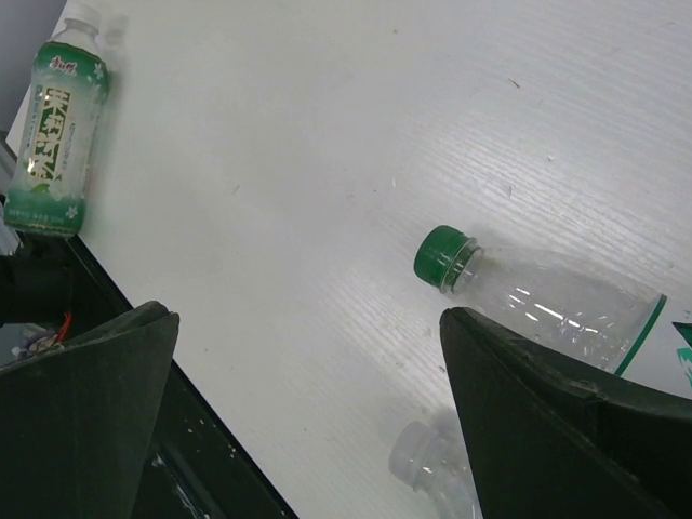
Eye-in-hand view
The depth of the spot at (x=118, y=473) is 0.104 m.
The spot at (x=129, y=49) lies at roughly 0.446 m from the camera.
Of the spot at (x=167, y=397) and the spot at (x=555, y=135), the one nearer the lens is the spot at (x=555, y=135).
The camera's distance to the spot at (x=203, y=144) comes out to 0.385 m.
